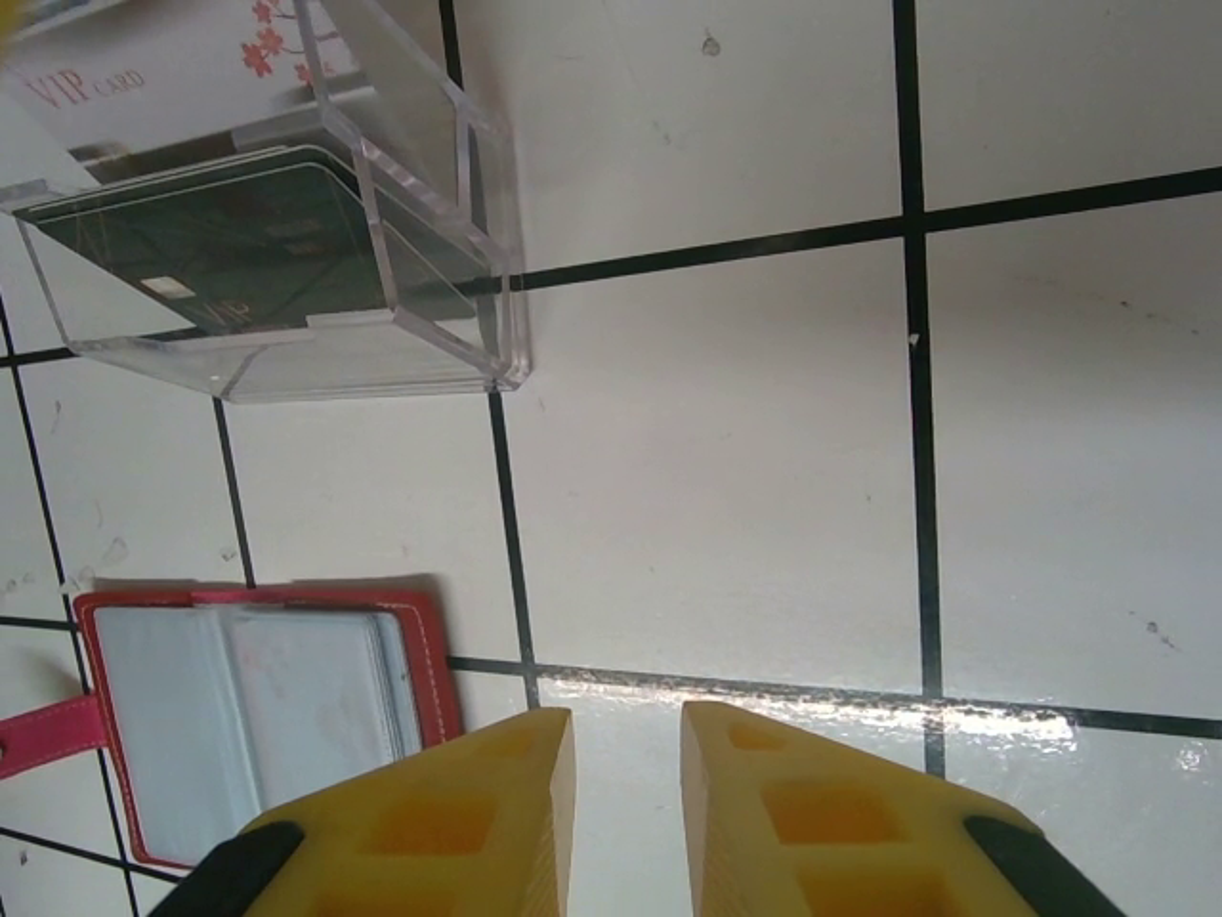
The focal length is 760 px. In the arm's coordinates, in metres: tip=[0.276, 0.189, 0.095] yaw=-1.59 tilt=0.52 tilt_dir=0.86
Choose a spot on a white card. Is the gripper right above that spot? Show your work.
White card: at (174, 65)
Going straight down, the gripper lands at: (777, 568)
Error right in the image ≈ -0.107 m
Error up in the image ≈ 0.107 m
Image right, in the arm's axes = (cos(yaw), sin(yaw)) = (cos(-1.59), sin(-1.59)) = (-0.019, -1.000)
Image up, in the arm's axes = (-sin(yaw), cos(yaw)) = (1.000, -0.019)
Move = error right × image right + error up × image up = -0.107 × (-0.019, -1.000) + 0.107 × (1.000, -0.019) = (0.109, 0.105) m
Target = tip + move = (0.276, 0.189) + (0.109, 0.105) = (0.385, 0.294) m
Length of the move = √(0.109² + 0.105²) = 0.151 m
Lined up (within 0.02 m)? 0.151 ≥ 0.02, so no
